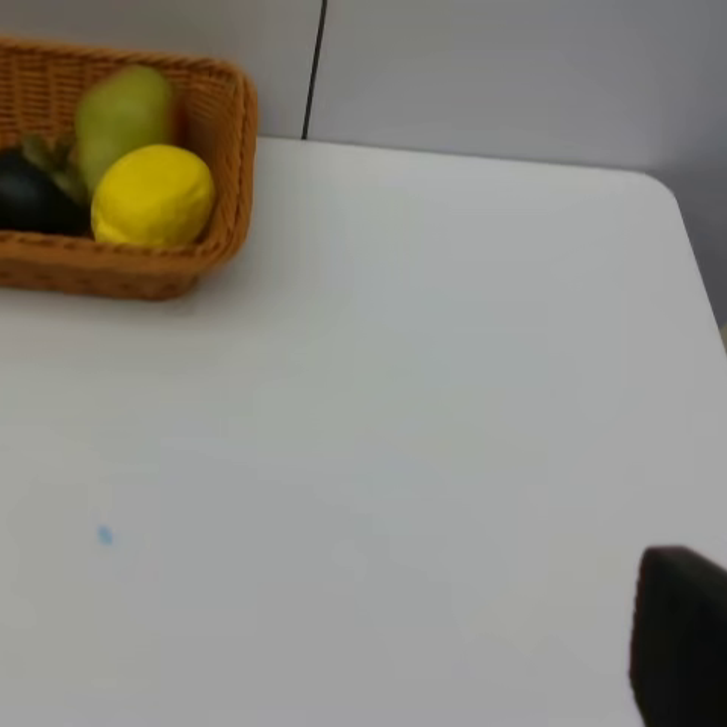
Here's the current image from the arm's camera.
[INFO] the orange basket near [15, 258] side relative to gripper (left/right): left
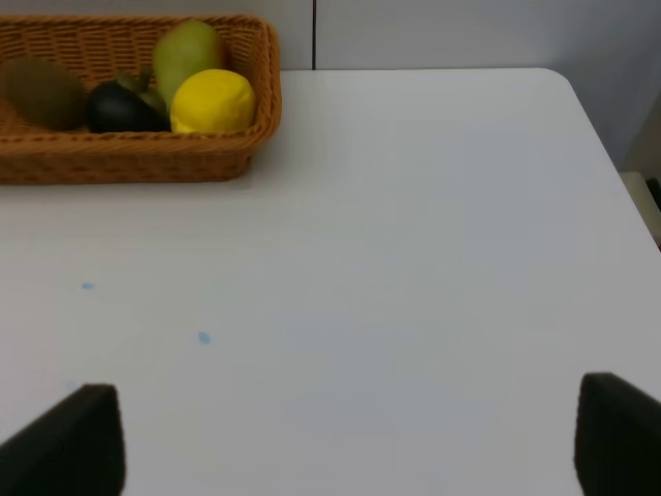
[INFO] the orange-tan basket near [125, 155] side relative to gripper (left/right): left
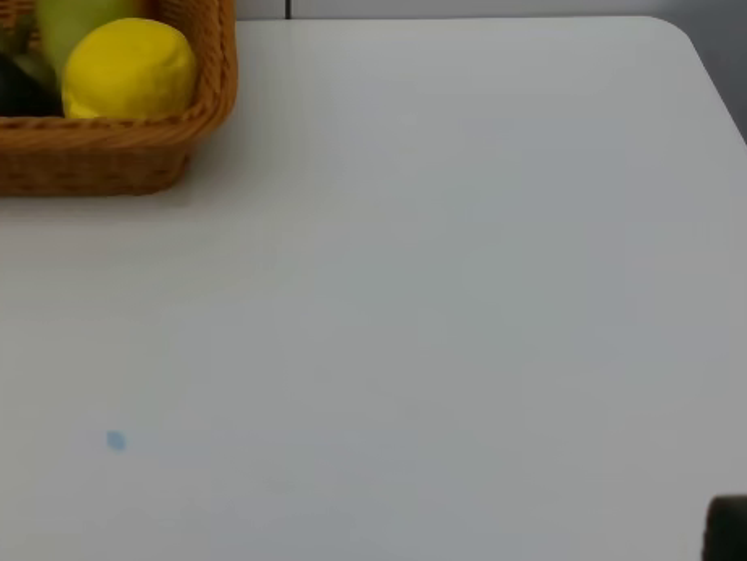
[INFO] the orange basket near [8, 154] side relative to gripper (left/right): left
